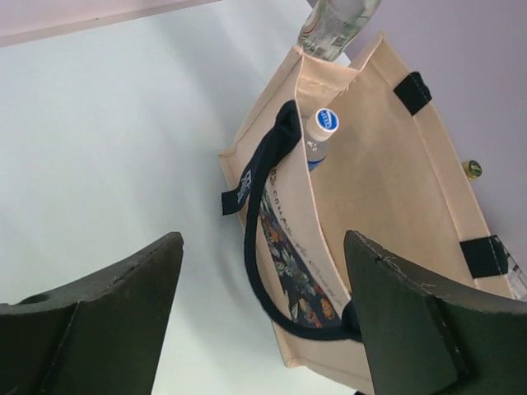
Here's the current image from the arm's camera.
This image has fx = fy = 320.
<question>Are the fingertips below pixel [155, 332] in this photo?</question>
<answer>no</answer>
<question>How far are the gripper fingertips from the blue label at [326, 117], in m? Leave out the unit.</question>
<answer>0.243</answer>
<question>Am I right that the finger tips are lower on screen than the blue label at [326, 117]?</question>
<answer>yes</answer>
